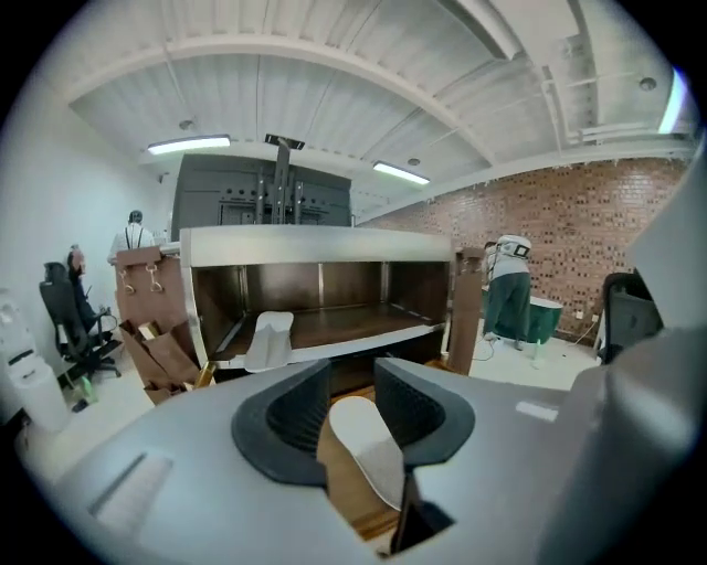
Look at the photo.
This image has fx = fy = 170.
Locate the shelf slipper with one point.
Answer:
<267, 337>
